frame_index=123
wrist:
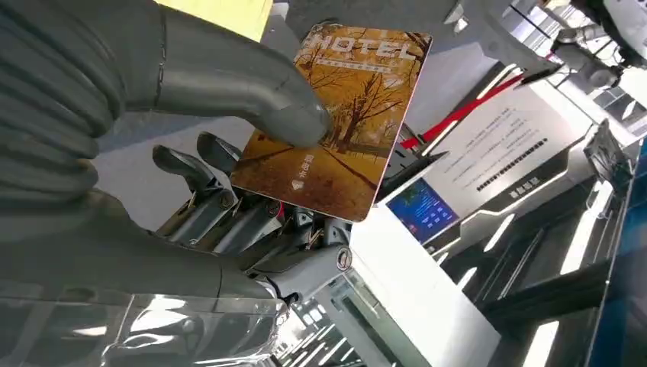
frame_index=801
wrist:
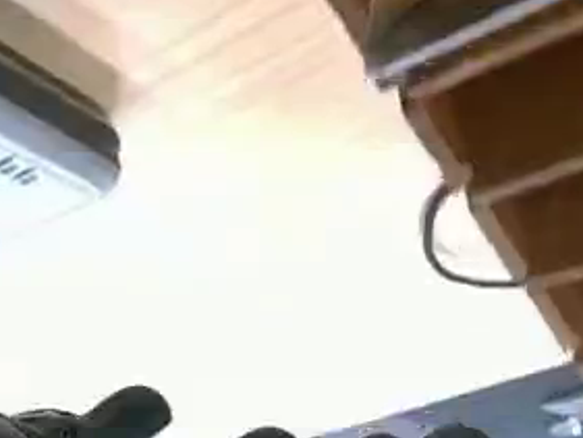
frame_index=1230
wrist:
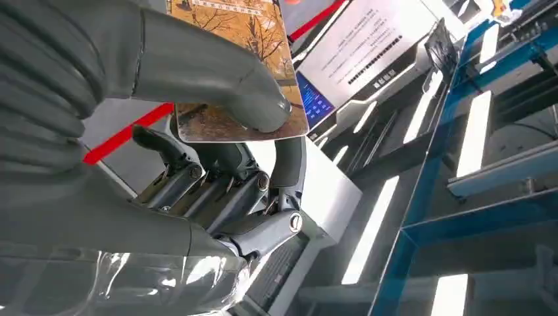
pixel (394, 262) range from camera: 2.2 m.
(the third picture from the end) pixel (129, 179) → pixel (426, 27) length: 2.6 m.
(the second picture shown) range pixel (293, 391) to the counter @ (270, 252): 0.2 m.
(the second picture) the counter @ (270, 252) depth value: 0.4 m.
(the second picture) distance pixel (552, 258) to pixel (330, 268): 0.3 m.
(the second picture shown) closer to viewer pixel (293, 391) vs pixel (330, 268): Pixel (330, 268).
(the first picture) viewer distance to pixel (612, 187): 3.7 m.
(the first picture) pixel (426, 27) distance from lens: 2.9 m.
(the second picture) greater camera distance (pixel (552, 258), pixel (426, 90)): Pixel (552, 258).
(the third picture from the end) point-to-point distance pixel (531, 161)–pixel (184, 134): 6.0 m.
